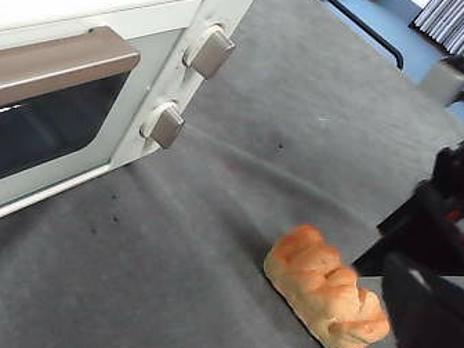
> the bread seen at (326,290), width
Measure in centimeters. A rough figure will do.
6
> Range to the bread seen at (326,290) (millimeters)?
478
